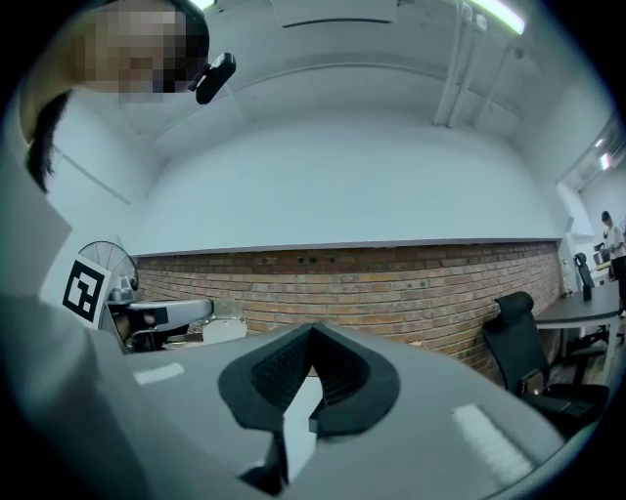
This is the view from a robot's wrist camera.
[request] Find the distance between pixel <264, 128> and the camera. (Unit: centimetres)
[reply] It's 133.6 centimetres away.
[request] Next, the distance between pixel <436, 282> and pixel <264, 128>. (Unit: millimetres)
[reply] Approximately 2108 millimetres.
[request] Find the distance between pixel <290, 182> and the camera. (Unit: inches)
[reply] That's 38.2 inches.
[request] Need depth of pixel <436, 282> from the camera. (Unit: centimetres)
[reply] Estimated at 73.3 centimetres.
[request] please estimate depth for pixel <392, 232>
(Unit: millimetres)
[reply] 743 millimetres, roughly.
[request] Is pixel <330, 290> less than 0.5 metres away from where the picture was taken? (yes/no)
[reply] no
